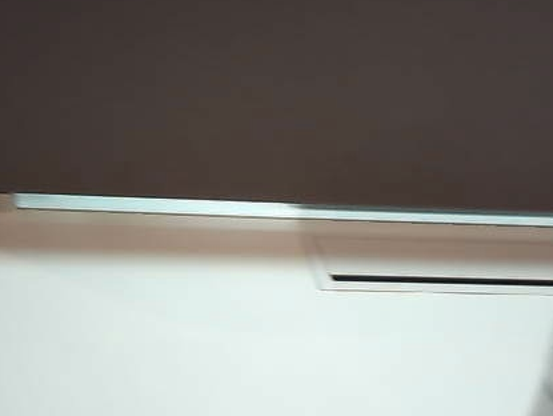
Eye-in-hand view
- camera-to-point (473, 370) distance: 17.0 in
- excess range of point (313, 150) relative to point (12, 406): 9.9 in
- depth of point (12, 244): 21.7 in
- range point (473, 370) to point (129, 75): 15.1 in
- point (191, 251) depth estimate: 22.4 in
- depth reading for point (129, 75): 21.9 in
